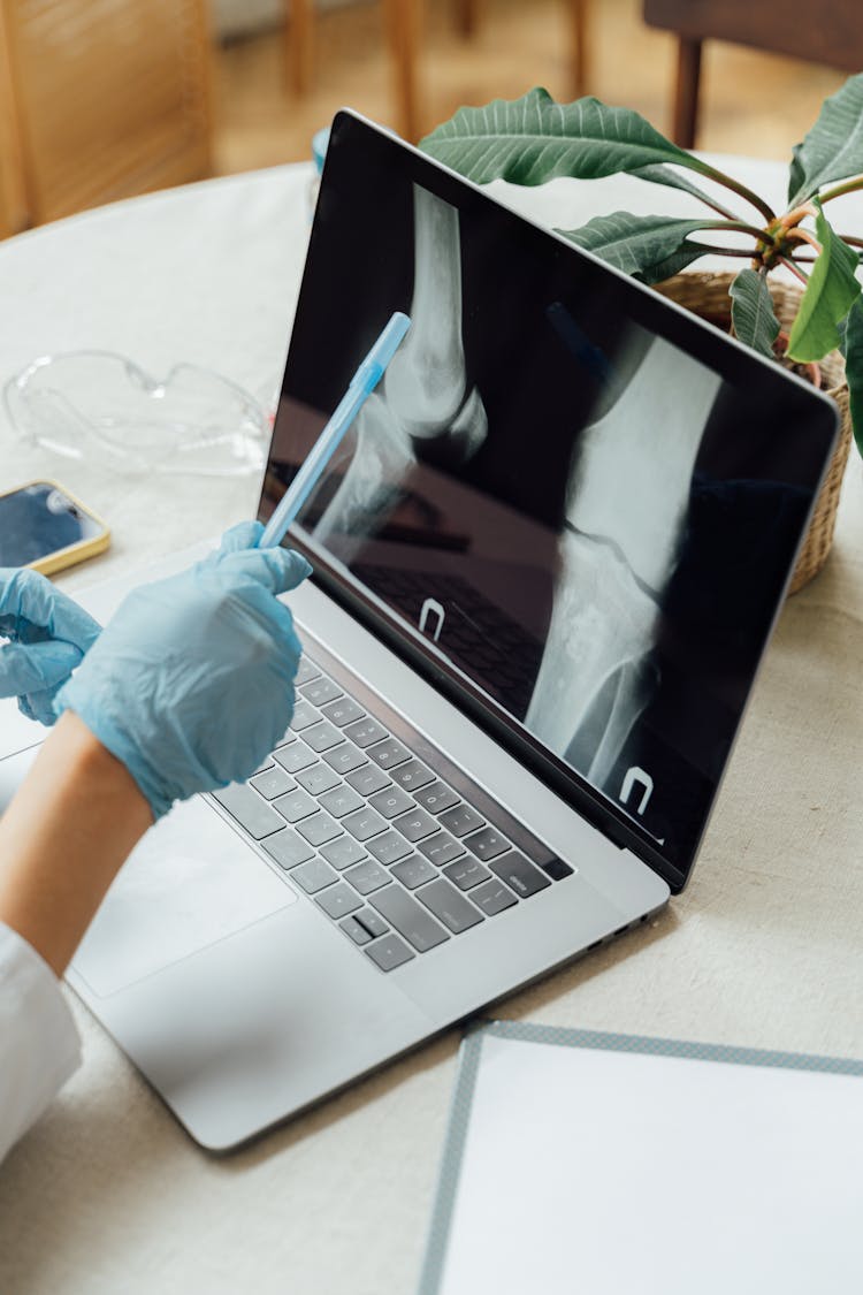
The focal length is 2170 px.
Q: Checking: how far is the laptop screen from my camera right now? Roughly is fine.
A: Estimated at 36 inches.
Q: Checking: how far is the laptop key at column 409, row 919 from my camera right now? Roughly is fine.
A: Estimated at 34 inches.
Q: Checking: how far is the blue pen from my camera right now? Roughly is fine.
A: Estimated at 36 inches.
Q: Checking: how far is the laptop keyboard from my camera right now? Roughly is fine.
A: Estimated at 36 inches.
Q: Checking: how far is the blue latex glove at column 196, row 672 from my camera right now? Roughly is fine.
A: Estimated at 34 inches.
